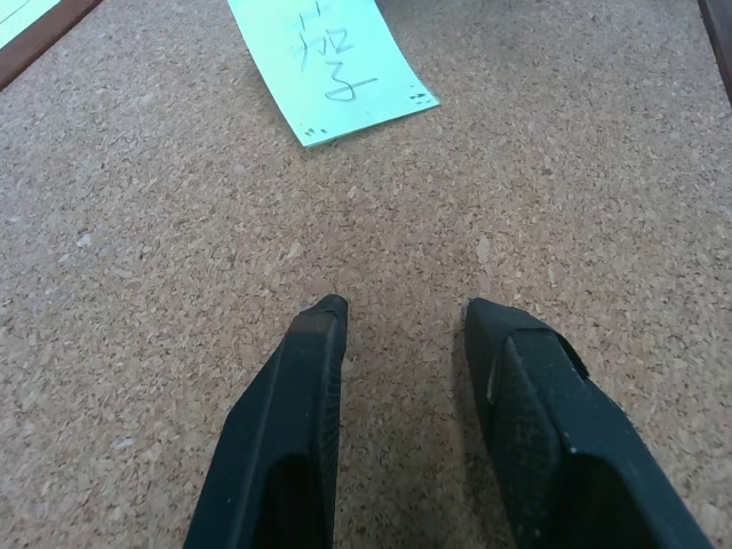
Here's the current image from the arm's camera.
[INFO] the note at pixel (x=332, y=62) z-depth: 6.5in.
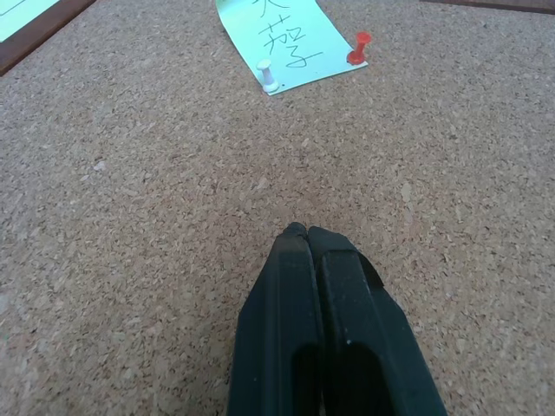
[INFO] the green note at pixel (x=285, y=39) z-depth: 6.8in.
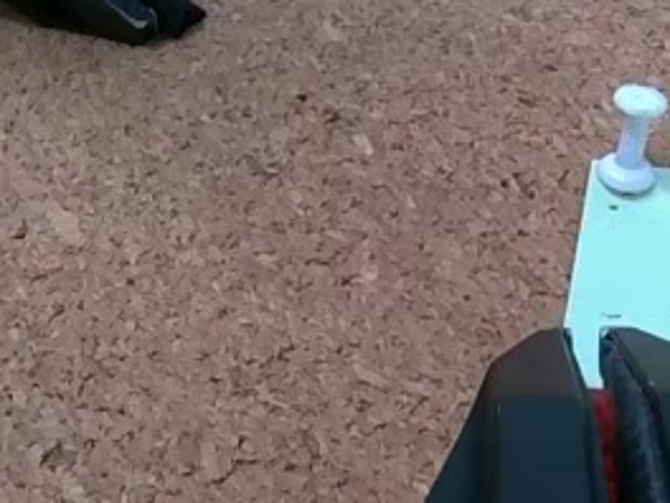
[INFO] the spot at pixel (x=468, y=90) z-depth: 5.7in.
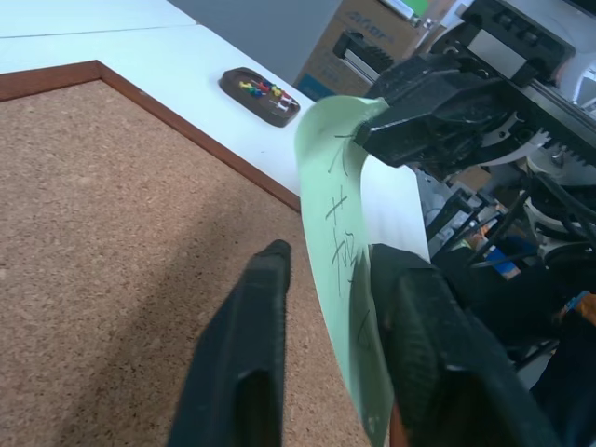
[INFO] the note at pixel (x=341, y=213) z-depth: 3.6in.
